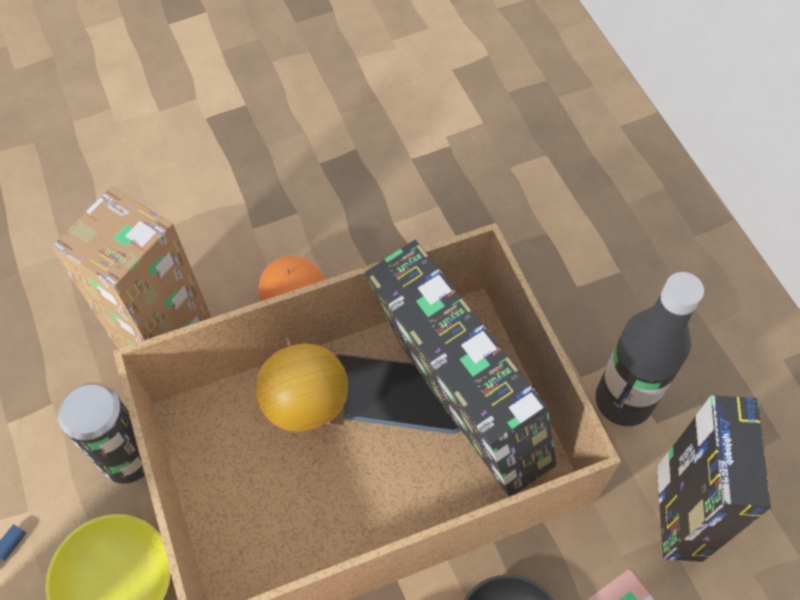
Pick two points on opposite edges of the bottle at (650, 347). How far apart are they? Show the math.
Physical span ≈ 5.7 cm
Opposite edges: (622, 333), (682, 363)
Span in pixels = √((682 − 622)² + (363 − 333)²) = 67 px
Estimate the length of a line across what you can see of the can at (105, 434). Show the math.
Physical span ≈ 5.3 cm
Opposite edges: (85, 454), (128, 413)
Span in pixels = √((128 − 85)² + (454 − 413)²) = 59 px
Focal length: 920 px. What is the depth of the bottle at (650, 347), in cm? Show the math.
Distance from the camera = focal length × physical span / span in pixels = 920 × 5.7 / 67 = 78.3 cm
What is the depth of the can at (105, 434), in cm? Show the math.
Distance from the camera = focal length × physical span / span in pixels = 920 × 5.3 / 59 = 82.6 cm
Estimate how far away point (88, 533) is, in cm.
85.6
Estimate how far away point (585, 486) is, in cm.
80.9
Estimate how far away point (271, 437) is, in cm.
91.4
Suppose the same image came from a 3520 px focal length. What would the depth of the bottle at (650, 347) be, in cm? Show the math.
Distance from the camera = focal length × physical span / span in pixels = 3520 × 5.7 / 67 = 299.5 cm
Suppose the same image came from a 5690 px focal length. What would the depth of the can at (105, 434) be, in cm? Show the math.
Distance from the camera = focal length × physical span / span in pixels = 5690 × 5.3 / 59 = 511.1 cm
